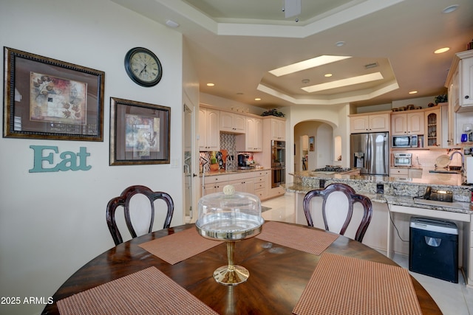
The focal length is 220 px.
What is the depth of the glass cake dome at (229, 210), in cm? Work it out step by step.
Opposite edges: (195, 222), (264, 221)
Actual size ≈ 36.6 cm
Apparent size = √((264 - 195)² + (222 - 221)²) = 69 px
Depth = focal length × actual size / apparent size = 220 × 36.6 / 69 = 116.7 cm
